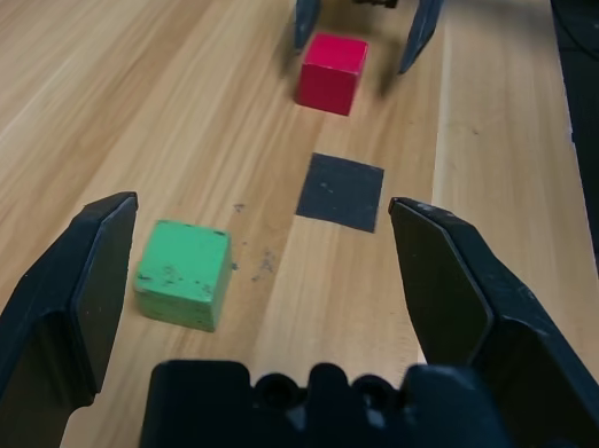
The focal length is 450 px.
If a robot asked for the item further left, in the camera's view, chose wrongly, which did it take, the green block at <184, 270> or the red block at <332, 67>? the red block
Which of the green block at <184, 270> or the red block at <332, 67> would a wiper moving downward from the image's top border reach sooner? the red block
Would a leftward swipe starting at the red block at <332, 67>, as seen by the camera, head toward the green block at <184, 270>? yes
